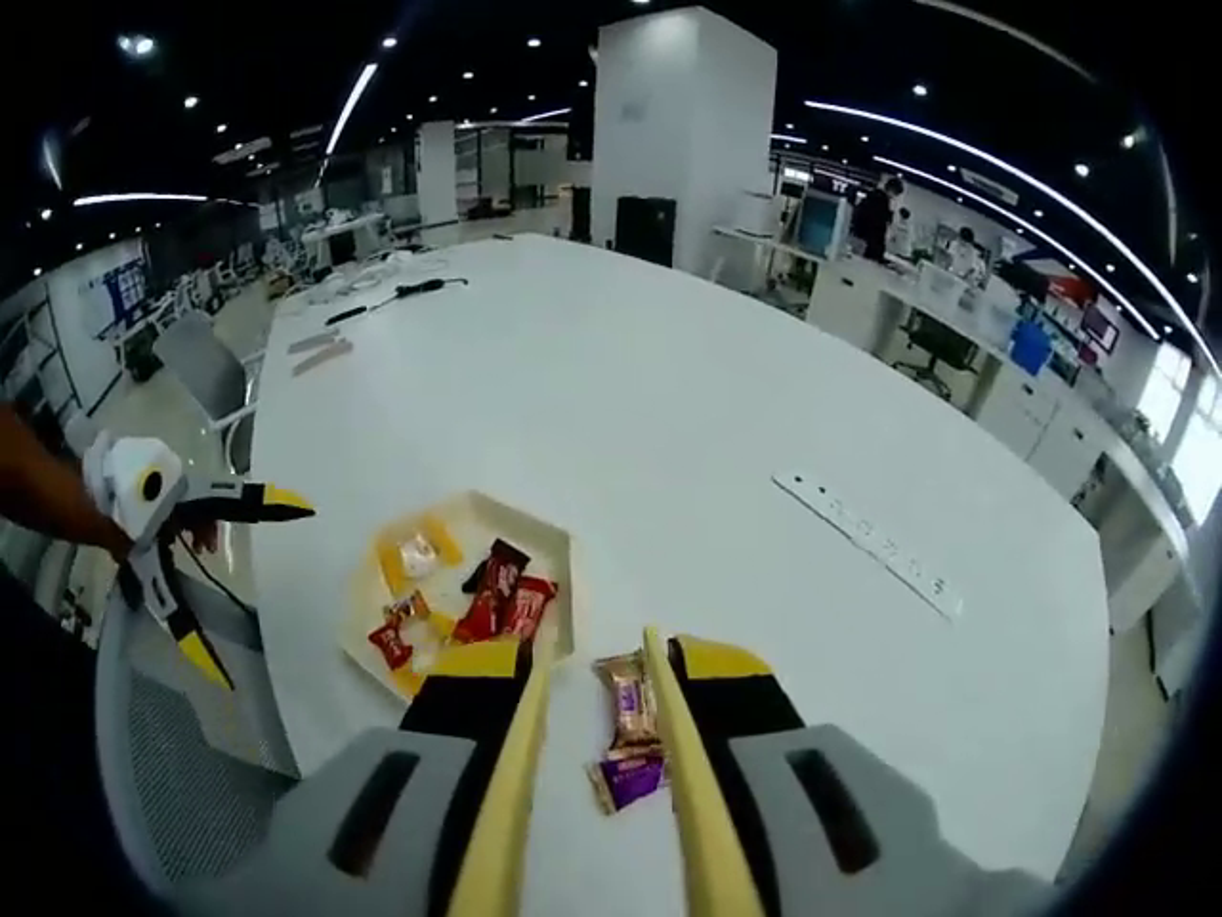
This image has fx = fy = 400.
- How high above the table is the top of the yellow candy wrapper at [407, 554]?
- 2.9 cm.
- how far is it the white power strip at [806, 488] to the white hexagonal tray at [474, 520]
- 38.3 cm.
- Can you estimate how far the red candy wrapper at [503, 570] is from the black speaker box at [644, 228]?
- 273.8 cm.
